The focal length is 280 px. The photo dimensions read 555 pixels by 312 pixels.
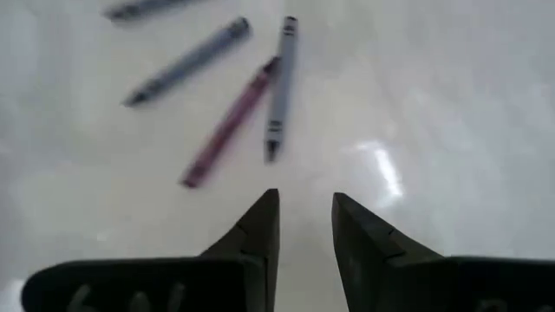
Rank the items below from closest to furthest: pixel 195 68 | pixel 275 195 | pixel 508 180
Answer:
pixel 275 195 → pixel 508 180 → pixel 195 68

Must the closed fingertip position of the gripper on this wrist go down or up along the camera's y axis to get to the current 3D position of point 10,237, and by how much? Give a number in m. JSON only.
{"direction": "down", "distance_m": 0.029}

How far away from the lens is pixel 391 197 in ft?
0.470

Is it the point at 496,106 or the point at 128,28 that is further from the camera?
the point at 128,28

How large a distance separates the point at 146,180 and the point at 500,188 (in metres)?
0.189

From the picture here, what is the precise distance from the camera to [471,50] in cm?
15.9

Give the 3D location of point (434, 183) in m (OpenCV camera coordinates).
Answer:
(0.078, 0.013, 0.142)

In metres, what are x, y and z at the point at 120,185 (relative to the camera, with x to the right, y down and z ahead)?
(-0.094, 0.017, 0.165)

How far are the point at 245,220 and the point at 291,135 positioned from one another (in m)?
0.088

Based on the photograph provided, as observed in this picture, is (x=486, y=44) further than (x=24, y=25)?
No

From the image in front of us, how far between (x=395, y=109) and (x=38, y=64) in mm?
246

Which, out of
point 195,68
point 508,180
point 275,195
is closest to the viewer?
point 275,195

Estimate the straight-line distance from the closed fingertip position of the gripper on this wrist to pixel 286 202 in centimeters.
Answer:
4.2

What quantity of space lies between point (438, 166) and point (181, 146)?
14.3 centimetres

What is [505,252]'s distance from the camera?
0.130 m

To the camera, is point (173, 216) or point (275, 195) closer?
point (275, 195)

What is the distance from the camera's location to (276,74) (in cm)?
17.1

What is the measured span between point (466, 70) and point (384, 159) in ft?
0.232

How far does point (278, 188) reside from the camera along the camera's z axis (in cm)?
15.2

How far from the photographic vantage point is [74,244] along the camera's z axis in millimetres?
157

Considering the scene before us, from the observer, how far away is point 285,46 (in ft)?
0.574

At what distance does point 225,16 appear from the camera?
18.9 cm

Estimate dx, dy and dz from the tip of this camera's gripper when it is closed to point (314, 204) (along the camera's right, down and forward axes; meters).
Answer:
(0.007, 0.006, 0.038)

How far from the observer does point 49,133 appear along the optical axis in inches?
7.24

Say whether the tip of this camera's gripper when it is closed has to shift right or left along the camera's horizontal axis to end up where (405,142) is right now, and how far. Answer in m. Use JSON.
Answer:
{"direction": "right", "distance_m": 0.057}

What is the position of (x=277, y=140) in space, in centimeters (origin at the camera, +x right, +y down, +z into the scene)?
(-0.2, -0.9, 15.8)
